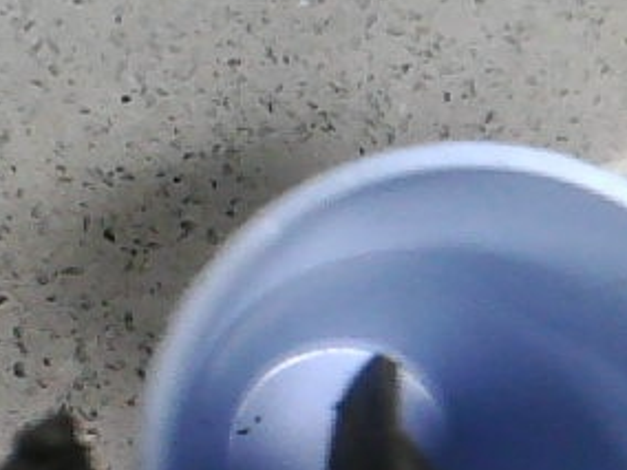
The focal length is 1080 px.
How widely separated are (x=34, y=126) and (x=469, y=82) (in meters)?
0.094

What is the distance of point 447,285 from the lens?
17.0cm

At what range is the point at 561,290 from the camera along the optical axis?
150 mm

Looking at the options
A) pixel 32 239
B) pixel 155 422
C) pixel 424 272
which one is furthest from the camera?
pixel 32 239

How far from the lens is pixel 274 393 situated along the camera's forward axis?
222 millimetres

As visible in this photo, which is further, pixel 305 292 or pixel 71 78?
pixel 71 78

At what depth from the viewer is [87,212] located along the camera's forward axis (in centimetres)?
22.4

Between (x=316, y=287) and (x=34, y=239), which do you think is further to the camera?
(x=34, y=239)

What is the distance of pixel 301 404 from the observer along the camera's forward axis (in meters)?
0.222

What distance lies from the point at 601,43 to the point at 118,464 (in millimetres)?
139

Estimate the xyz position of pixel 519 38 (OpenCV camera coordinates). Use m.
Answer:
(0.045, -0.043, 0.243)

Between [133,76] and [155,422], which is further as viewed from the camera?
[133,76]

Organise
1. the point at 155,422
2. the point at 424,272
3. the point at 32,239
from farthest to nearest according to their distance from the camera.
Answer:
1. the point at 32,239
2. the point at 424,272
3. the point at 155,422

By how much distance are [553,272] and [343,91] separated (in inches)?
3.91

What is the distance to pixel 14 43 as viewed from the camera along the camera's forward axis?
0.747 feet

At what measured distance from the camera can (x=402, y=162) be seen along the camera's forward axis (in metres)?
0.124

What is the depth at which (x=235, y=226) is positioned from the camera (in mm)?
227

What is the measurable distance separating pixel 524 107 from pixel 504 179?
11.9cm

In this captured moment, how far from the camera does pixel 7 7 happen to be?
0.750ft

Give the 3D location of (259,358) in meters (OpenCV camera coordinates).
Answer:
(-0.011, 0.025, 0.215)

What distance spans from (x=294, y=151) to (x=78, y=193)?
1.84 inches

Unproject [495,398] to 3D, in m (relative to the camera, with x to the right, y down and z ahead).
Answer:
(0.032, 0.029, 0.195)

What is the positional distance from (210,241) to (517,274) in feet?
0.289
